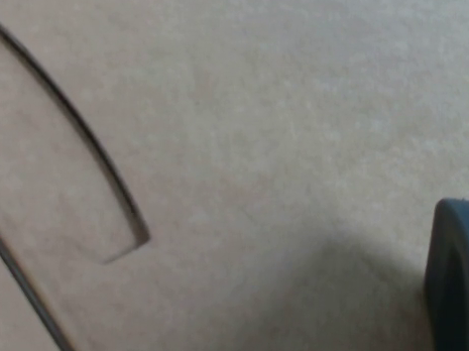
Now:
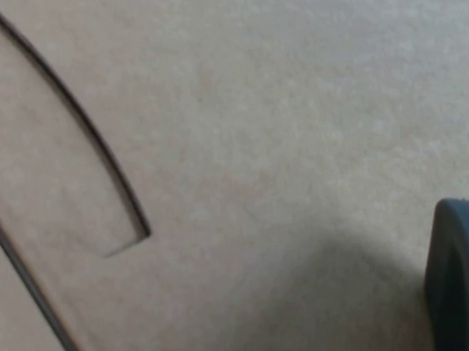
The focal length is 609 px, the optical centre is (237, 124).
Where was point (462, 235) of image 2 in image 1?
on the gripper
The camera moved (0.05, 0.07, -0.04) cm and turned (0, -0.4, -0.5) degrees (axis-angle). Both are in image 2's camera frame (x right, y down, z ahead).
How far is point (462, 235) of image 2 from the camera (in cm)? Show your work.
Match in image 1: it moves with the camera, so can't triangulate
Depth ≈ 9.7 cm
